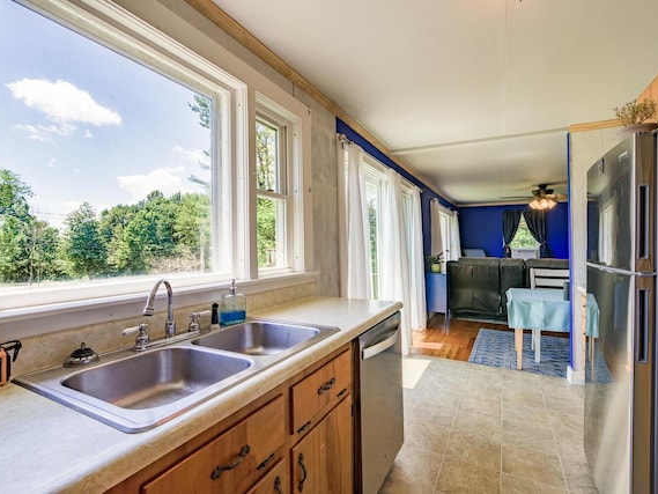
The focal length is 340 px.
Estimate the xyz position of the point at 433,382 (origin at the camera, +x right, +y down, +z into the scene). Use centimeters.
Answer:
(90, 117, 293)

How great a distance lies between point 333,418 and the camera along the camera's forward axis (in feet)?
4.15

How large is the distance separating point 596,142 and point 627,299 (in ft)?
7.88

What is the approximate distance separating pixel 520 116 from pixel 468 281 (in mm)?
2947

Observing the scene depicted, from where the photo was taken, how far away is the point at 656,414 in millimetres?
1105

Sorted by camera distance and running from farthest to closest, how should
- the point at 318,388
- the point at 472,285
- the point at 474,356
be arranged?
the point at 472,285 > the point at 474,356 > the point at 318,388

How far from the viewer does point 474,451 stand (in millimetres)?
1973

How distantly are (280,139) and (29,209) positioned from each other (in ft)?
4.56

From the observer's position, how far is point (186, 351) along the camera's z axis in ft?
3.85

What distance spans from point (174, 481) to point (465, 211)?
9944 millimetres

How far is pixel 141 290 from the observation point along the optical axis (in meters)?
1.32

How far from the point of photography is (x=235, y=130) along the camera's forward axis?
1734 mm

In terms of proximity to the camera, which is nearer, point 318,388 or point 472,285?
point 318,388

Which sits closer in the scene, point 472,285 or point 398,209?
point 398,209

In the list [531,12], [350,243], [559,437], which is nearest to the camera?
[531,12]

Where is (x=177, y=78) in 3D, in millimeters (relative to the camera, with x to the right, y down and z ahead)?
(-672, -751, 1536)

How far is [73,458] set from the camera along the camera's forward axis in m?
0.57

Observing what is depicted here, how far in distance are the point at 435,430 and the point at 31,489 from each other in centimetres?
221

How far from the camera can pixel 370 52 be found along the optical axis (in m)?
1.90

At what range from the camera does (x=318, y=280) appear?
2.39 m

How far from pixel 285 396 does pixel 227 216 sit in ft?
3.24

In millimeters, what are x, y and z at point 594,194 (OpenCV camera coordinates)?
(1272, -249, 1592)

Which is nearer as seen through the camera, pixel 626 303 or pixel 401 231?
pixel 626 303
